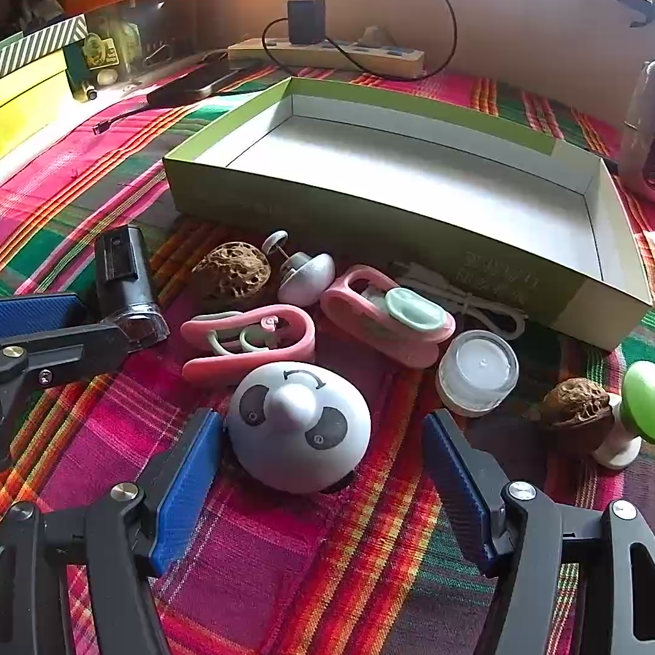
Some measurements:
Q1. please estimate depth for the smooth domed panda toy at pixel column 296, row 419
(in m) No need to be exact.
A1. 0.10

Q2. Can I get the width of the smooth domed panda toy at pixel column 296, row 419 in m? No need to be exact.
A2. 0.04

